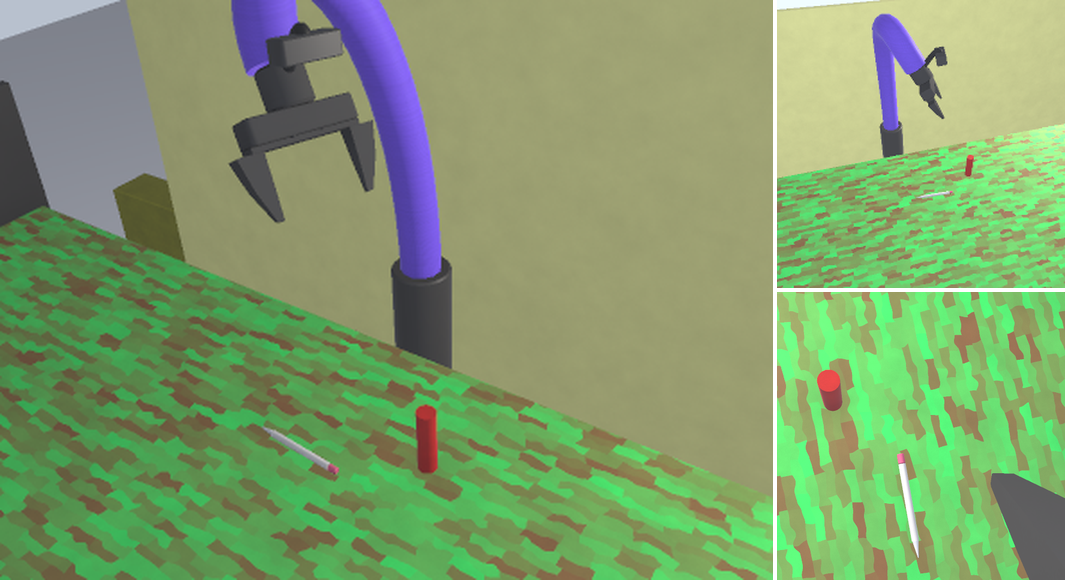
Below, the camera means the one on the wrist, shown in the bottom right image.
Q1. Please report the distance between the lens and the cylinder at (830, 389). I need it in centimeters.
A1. about 36 centimeters

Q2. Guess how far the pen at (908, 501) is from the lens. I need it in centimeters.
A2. about 43 centimeters

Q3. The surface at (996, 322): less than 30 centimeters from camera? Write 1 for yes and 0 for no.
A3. 0

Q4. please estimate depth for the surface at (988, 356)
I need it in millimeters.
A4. about 488 millimeters

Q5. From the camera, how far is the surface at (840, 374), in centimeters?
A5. about 45 centimeters

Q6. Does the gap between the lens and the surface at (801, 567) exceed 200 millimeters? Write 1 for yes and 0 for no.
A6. 1

